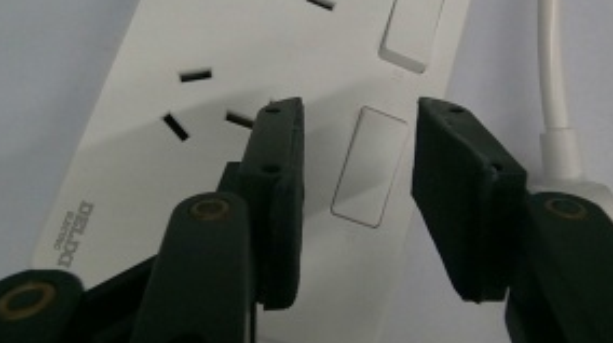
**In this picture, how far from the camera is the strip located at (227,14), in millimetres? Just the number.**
120

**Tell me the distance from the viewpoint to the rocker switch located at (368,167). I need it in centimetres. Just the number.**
12.3

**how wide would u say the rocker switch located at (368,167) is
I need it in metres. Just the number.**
0.013

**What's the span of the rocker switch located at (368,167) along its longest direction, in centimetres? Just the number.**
2.8

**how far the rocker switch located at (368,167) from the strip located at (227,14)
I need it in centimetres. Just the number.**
5.4

